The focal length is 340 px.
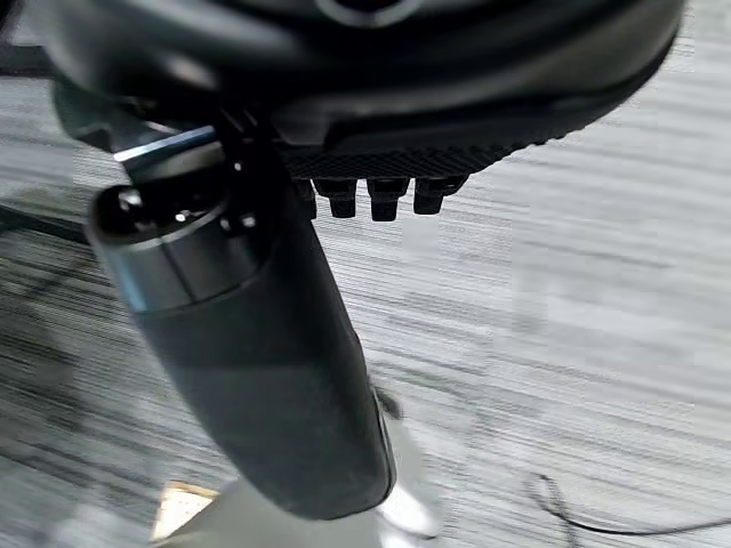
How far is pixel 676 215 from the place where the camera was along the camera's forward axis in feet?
1.861

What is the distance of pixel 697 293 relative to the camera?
544mm

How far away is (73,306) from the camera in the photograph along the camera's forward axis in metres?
0.731

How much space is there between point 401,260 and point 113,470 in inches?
26.69

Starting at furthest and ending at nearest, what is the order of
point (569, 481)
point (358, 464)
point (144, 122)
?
point (569, 481) → point (358, 464) → point (144, 122)

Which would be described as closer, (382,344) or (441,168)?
(441,168)

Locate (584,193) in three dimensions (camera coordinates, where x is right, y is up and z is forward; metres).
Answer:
(0.380, 0.157, 0.596)

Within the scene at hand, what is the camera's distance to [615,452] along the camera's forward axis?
530 millimetres

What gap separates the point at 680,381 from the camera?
0.529 meters

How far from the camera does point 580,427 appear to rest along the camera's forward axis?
1.781 feet

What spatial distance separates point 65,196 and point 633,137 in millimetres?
1172

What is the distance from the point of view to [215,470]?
2.041 ft

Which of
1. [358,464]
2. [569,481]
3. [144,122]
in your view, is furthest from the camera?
[569,481]

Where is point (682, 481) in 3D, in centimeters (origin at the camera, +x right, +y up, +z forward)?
(47.9, -29.7, 50.9)

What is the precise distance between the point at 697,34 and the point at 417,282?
2.228 ft

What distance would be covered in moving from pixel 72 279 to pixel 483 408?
0.874 meters

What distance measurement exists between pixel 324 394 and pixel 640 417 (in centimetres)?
66.5

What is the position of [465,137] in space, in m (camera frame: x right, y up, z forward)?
(0.018, 0.026, 0.061)

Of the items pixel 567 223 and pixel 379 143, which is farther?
pixel 567 223

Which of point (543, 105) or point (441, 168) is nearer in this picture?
point (543, 105)

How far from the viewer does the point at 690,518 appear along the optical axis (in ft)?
1.636

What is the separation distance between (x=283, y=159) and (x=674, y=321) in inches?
27.66

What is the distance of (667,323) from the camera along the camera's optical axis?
54.4 cm
